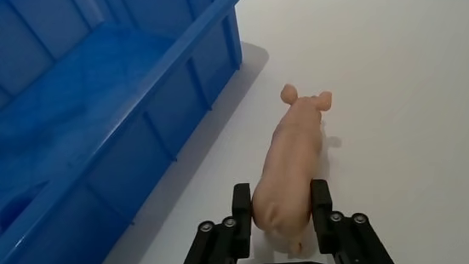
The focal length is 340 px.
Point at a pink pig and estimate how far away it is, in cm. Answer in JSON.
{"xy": [281, 202], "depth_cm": 16.3}
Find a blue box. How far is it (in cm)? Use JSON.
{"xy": [120, 45], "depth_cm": 30.6}
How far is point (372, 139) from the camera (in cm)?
22.8
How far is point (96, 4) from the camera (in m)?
0.314
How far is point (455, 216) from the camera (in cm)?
19.0
